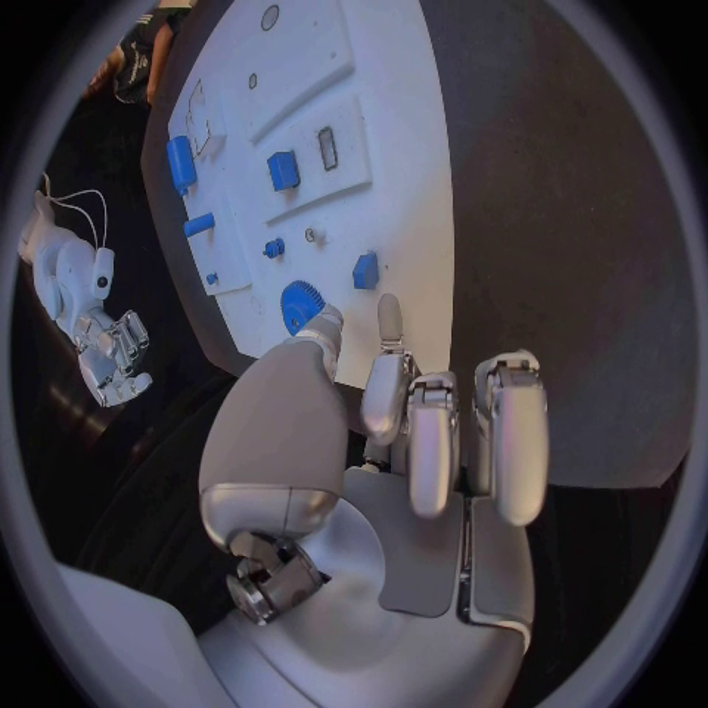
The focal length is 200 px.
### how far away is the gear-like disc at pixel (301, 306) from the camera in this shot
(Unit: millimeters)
~194 millimeters

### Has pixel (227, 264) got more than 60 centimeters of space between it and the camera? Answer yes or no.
no

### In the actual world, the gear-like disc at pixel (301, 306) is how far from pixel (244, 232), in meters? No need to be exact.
~0.11 meters

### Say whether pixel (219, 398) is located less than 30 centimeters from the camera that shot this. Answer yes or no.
no

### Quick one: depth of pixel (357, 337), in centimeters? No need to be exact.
~20 centimeters

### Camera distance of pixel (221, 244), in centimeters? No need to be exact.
~21 centimeters

